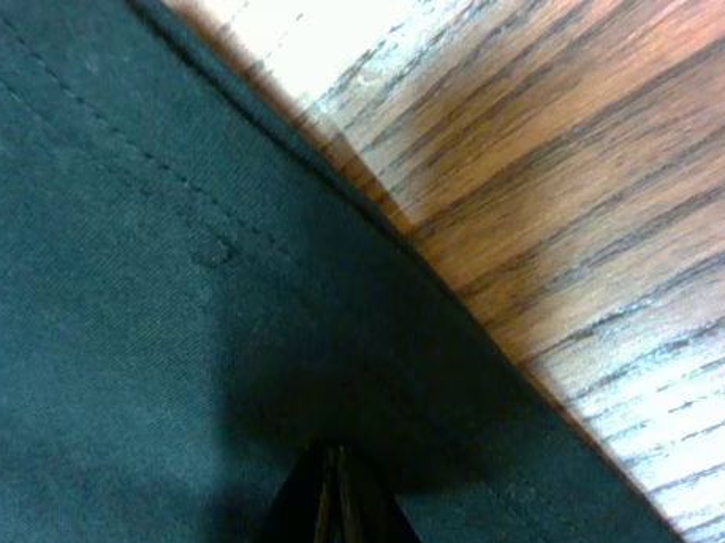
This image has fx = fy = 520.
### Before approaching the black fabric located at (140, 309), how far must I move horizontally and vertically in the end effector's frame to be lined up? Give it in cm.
3.3 to the left, 3.1 up

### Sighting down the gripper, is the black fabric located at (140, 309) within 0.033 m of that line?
no

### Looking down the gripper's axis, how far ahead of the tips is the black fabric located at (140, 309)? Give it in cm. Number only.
0.5

